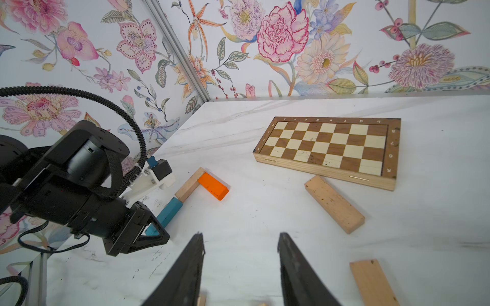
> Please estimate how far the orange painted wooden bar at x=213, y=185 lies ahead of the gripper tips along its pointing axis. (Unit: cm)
Around 25.0 cm to go.
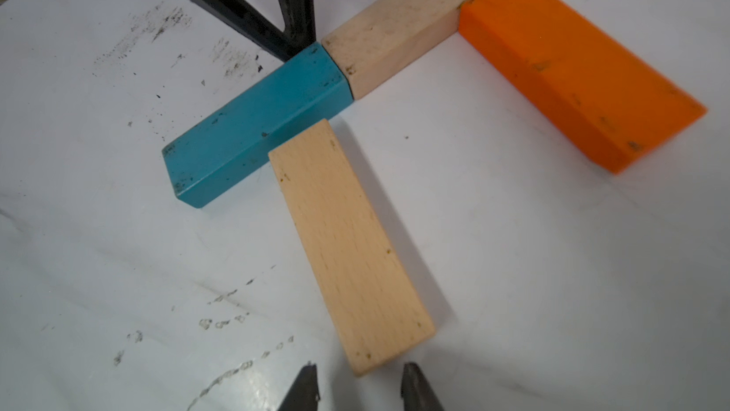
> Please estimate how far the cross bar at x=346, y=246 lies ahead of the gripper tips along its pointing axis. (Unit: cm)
Around 2.7 cm to go.
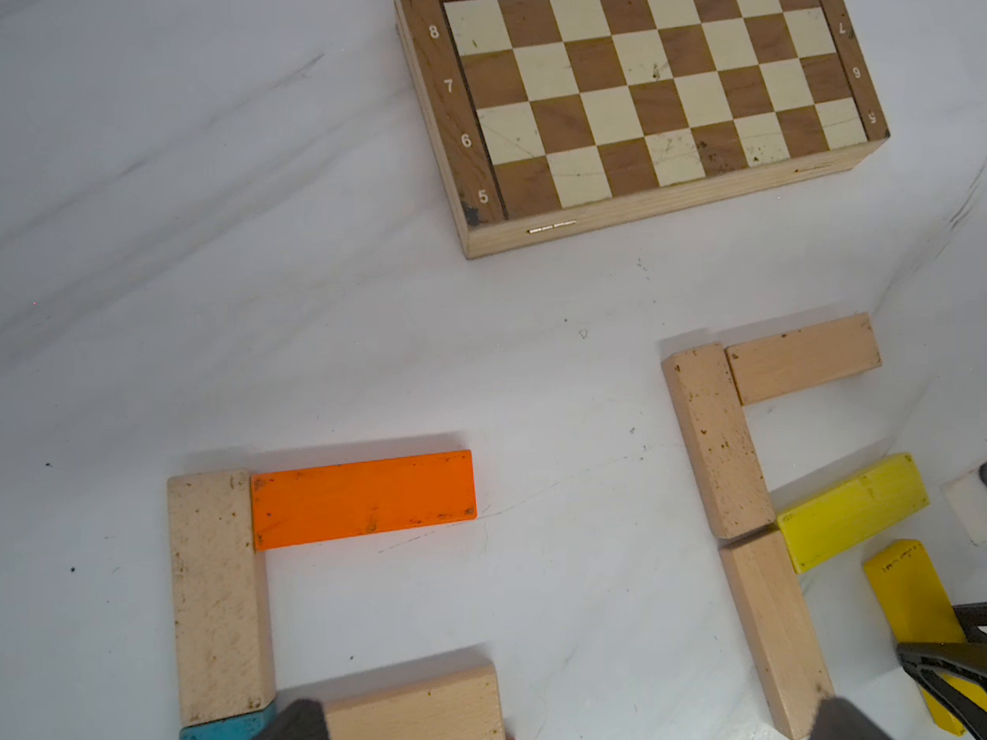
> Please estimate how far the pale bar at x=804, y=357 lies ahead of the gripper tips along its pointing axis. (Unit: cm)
Around 20.2 cm to go.
